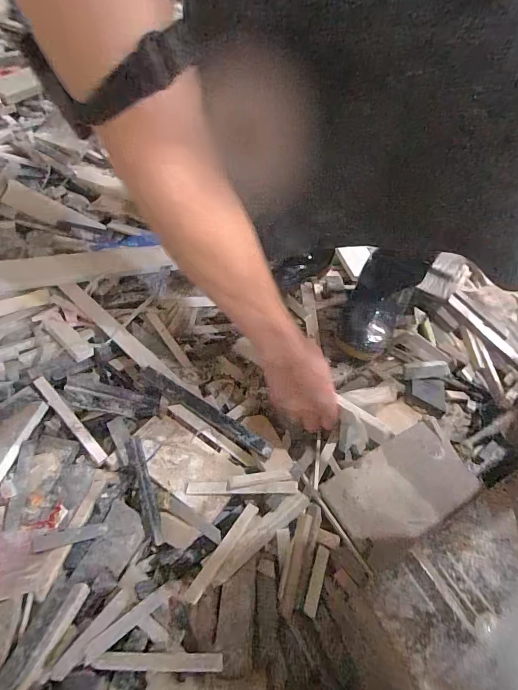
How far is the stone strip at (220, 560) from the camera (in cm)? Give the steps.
Edge pixels: (253, 505), (188, 603)
Real size ≈ 12.8 cm
Apparent size = sqrt((253 - 188)^2 + (603 - 505)^2) = 118 px
Focal length ≈ 380 px
Distance = focal length * real size / apparent size = 380 * 12.8 / 118 = 41.2 cm
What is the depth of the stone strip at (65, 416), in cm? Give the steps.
Edge pixels: (37, 378), (104, 463)
Real size ≈ 13.7 cm
Apparent size = sqrt((104 - 37)^2 + (463 - 378)^2) = 108 px
Distance = focal length * real size / apparent size = 380 * 13.7 / 108 = 48.2 cm
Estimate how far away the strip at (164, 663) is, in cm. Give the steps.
Edge pixels: (92, 663), (222, 662)
Real size ≈ 11.9 cm
Apparent size = sqrt((222 - 92)^2 + (663 - 662)^2) = 130 px
Distance = focal length * real size / apparent size = 380 * 11.9 / 130 = 34.8 cm
